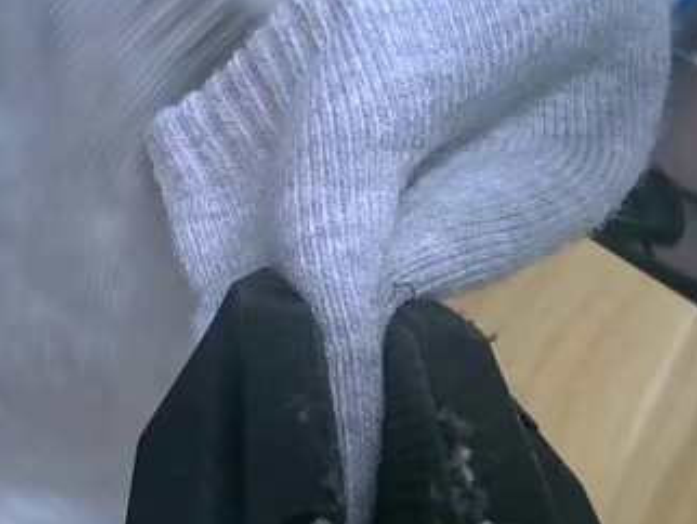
From the grey sock at (451, 148) to the spot at (330, 66) it is 2 centimetres.
In camera coordinates, the grey sock at (451, 148) has a depth of 10 centimetres.
Going straight from the spot at (130, 189) to the spot at (226, 429) covers 6 centimetres.
As the crow flies, the spot at (672, 431) to the spot at (3, 499) is 28 centimetres.
Straight-line distance, the spot at (637, 33) to the spot at (107, 241): 8 centimetres.
The distance between the camera and the spot at (130, 189) comes out to 12 centimetres.
The z-distance from the camera to the spot at (672, 431) is 35 centimetres.
From the lens, the spot at (226, 429) is about 7 centimetres away.
